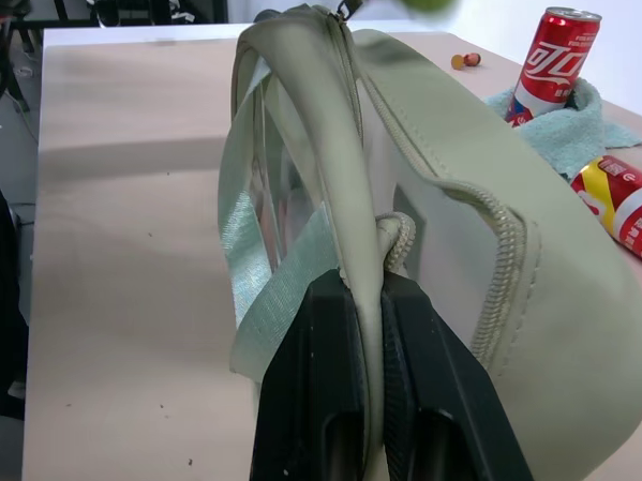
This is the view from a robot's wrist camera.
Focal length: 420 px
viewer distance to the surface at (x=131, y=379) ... 22.8 cm
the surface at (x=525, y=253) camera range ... 7.9 cm
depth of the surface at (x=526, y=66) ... 44.3 cm
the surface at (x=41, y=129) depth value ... 44.9 cm
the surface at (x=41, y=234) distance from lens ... 31.5 cm
